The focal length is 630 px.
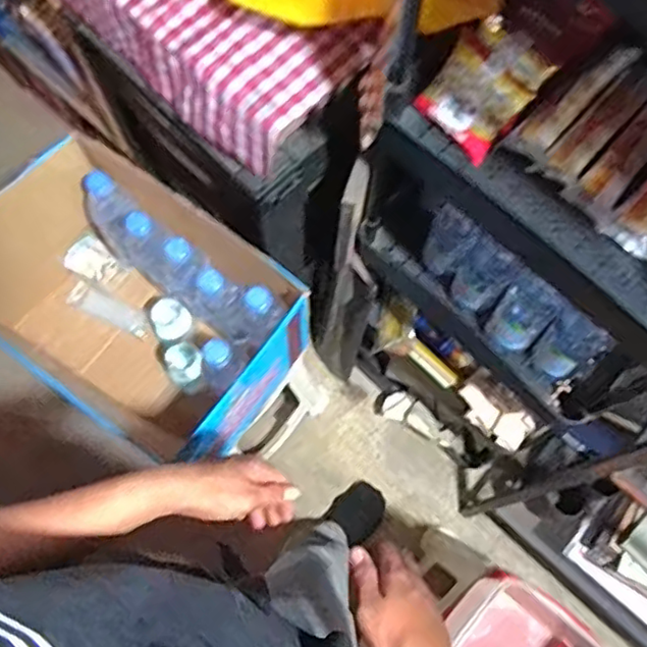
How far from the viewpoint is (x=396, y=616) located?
20.91 inches

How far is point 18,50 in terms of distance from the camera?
1.289 meters

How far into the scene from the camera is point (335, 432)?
1427mm

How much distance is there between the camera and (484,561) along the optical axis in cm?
100.7

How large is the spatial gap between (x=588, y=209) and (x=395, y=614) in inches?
17.07

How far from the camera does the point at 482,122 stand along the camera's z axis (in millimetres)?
652

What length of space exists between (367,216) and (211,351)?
29.0 cm

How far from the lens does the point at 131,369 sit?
102.5 cm

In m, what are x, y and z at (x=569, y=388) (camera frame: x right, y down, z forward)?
(0.346, 0.092, 0.889)

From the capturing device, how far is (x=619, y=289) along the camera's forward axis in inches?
25.35

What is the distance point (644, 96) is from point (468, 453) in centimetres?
84.8

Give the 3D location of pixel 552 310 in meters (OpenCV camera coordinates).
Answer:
(0.289, -0.017, 0.796)

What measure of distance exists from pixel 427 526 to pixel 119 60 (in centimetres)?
106.5

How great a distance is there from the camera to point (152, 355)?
1.025 m

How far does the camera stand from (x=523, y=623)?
0.913 m

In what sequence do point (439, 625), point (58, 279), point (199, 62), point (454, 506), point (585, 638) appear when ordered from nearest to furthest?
point (439, 625) < point (199, 62) < point (585, 638) < point (58, 279) < point (454, 506)

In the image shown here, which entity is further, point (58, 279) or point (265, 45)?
point (58, 279)

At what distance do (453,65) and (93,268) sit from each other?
68.4 cm

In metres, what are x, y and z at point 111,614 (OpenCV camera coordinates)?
(-0.119, 0.164, 0.356)

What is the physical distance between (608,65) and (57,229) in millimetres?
766

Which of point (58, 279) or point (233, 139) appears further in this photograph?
point (58, 279)

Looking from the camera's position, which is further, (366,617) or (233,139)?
(233,139)

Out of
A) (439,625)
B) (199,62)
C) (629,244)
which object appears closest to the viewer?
(439,625)
